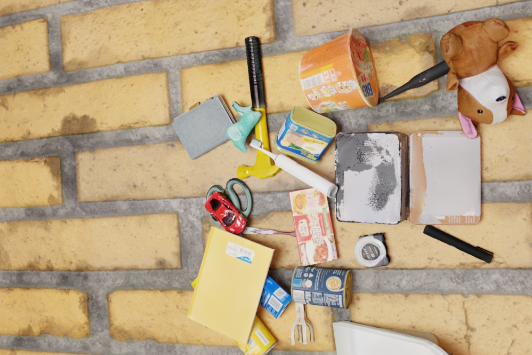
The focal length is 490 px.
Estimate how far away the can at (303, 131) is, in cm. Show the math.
Edges: (282, 124), (328, 145)
Actual size ≈ 10.0 cm
Size in the image = √((328 - 282)² + (145 - 124)²) = 51 px
Depth = focal length × actual size / size in the image = 490 × 10.0 / 51 = 96.1 cm
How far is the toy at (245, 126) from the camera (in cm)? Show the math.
Edges: (250, 106), (234, 145)
Actual size ≈ 8.8 cm
Size in the image = √((250 - 234)² + (145 - 106)²) = 42 px
Depth = focal length × actual size / size in the image = 490 × 8.8 / 42 = 102.7 cm
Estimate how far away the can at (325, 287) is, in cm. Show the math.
Edges: (291, 284), (352, 289)
Actual size ≈ 12.2 cm
Size in the image = √((352 - 291)² + (289 - 284)²) = 61 px
Depth = focal length × actual size / size in the image = 490 × 12.2 / 61 = 98.0 cm
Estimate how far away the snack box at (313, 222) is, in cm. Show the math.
Edges: (306, 188), (319, 263)
Actual size ≈ 15.4 cm
Size in the image = √((319 - 306)² + (263 - 188)²) = 76 px
Depth = focal length × actual size / size in the image = 490 × 15.4 / 76 = 99.3 cm
